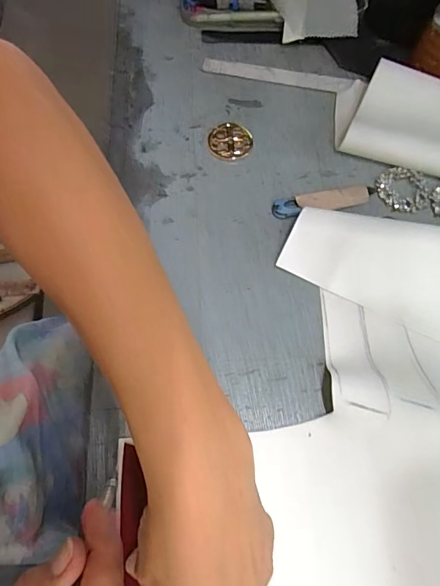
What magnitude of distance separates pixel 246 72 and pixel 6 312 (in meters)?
0.44

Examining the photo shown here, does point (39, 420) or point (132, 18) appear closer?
point (39, 420)

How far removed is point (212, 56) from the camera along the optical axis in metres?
0.47

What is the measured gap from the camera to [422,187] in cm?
39.9

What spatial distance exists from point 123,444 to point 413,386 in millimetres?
217

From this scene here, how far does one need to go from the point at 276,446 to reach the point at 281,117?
327 mm

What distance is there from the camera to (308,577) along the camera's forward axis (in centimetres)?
28.2

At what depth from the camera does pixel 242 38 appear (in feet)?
1.60

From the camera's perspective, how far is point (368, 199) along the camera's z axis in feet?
1.30

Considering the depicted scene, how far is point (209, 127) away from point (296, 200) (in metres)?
0.13

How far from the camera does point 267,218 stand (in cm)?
38.7

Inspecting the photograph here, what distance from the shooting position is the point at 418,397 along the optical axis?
291 millimetres

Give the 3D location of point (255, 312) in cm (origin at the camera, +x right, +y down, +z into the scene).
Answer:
(3.0, 1.6, 34.9)

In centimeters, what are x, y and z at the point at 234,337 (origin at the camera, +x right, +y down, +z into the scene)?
(1.2, 3.7, 34.0)

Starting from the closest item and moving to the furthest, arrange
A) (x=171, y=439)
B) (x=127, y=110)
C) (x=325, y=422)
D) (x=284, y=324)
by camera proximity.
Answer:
(x=171, y=439) < (x=325, y=422) < (x=284, y=324) < (x=127, y=110)

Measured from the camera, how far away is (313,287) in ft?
1.17

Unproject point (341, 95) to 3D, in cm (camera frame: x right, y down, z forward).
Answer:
(13.1, -21.4, 44.8)

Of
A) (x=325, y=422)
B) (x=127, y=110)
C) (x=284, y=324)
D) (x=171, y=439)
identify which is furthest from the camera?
(x=127, y=110)

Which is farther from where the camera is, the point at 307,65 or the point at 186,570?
the point at 307,65

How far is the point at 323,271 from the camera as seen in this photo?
35.9 cm

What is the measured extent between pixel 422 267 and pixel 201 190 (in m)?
0.21

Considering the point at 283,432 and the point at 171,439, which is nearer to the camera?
the point at 171,439

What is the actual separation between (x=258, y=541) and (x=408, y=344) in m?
0.20
